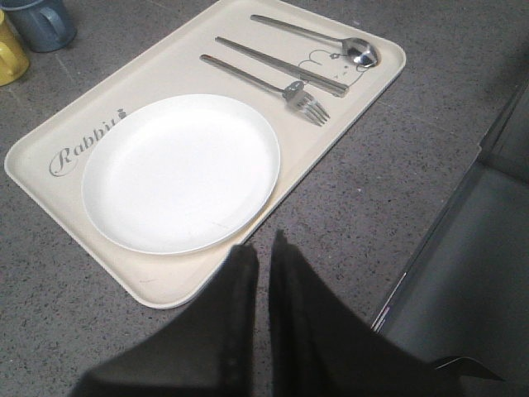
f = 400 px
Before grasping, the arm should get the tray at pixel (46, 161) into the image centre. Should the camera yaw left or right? left
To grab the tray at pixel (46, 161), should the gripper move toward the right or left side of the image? left
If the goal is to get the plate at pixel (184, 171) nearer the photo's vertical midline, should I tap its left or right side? left
